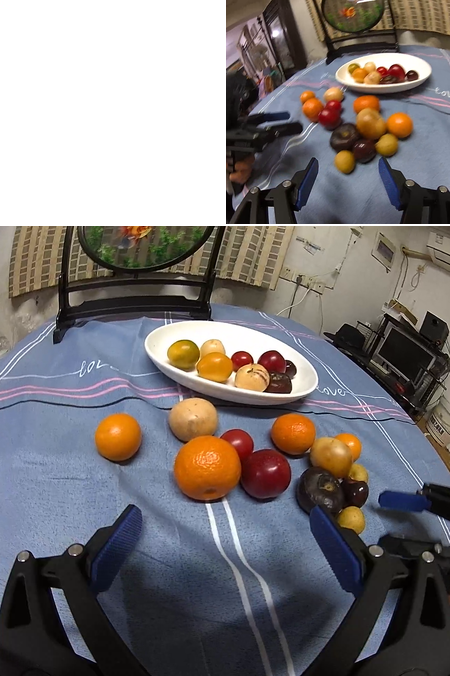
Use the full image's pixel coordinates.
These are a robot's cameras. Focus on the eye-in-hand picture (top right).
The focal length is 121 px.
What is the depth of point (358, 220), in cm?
9.9
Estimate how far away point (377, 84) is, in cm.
23.3
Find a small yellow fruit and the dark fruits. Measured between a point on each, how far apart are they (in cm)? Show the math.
Small yellow fruit: at (345, 161), depth ≈ 13.8 cm
Dark fruits: at (344, 136), depth ≈ 16.4 cm
Difference in the image plane ≈ 2.9 cm
Depth difference = 16.4 − 13.8 = 2.6 cm
Distance = √(difference in the image plane² + depth difference²) = √(2.9² + 2.6²) = 3.9 cm
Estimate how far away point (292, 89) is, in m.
0.397
